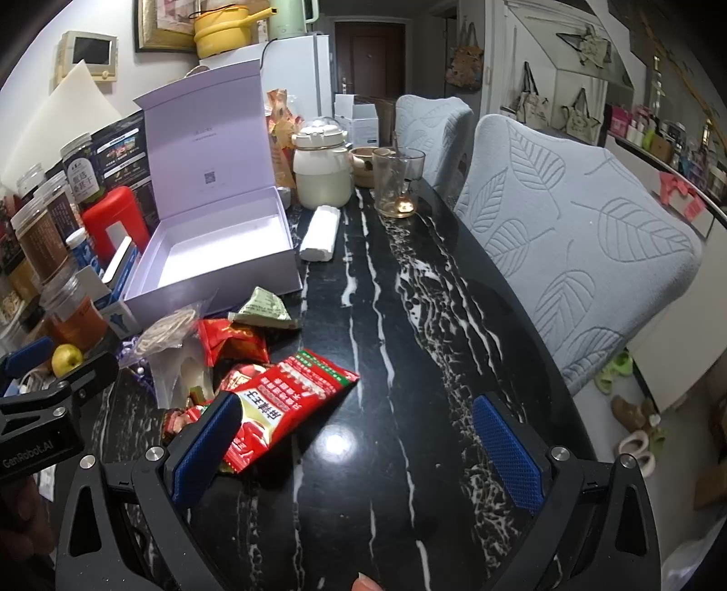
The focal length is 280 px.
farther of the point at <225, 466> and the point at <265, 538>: the point at <225, 466>
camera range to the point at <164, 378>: 191 mm
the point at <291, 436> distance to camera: 209 mm
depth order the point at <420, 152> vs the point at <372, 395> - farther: the point at <420, 152>
